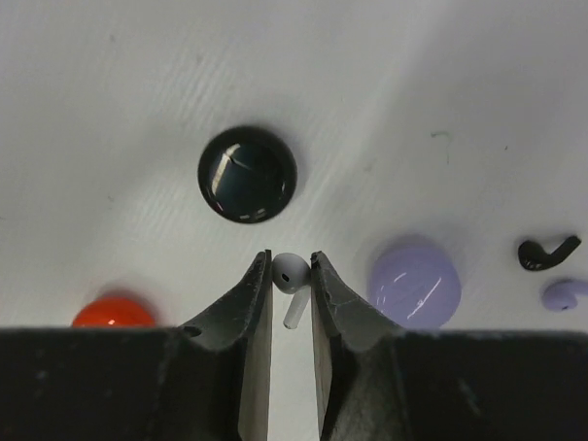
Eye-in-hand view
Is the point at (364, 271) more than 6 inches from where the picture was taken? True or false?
True.
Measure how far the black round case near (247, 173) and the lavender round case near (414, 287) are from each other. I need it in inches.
~4.0 inches
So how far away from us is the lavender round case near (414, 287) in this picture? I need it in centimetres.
Somewhere near 19.3 centimetres.
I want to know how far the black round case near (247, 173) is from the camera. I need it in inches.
Estimated at 7.1 inches.
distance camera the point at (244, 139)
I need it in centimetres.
Looks like 17.7 centimetres.
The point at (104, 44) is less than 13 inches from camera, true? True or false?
True.
